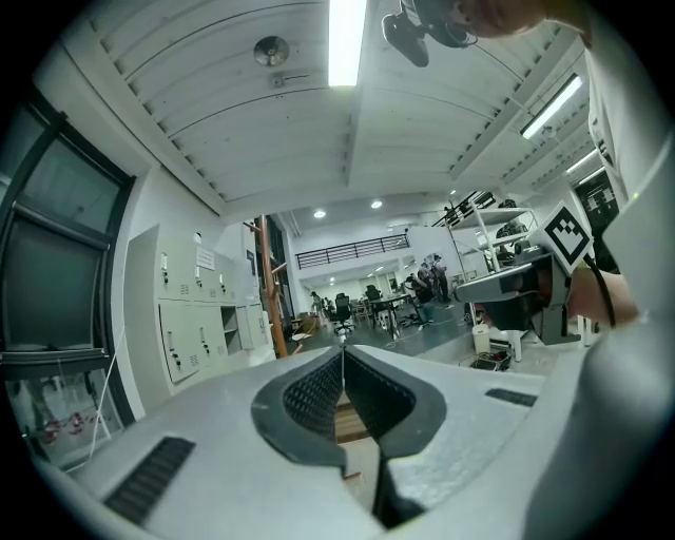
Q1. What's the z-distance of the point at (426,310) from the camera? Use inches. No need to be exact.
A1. ~124 inches

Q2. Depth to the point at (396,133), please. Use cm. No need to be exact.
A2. ~154 centimetres

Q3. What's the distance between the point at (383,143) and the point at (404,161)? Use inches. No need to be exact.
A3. ~22 inches

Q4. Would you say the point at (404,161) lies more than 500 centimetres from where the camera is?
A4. nope

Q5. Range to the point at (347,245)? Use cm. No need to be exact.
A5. ~559 centimetres

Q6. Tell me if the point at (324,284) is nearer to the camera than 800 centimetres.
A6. yep

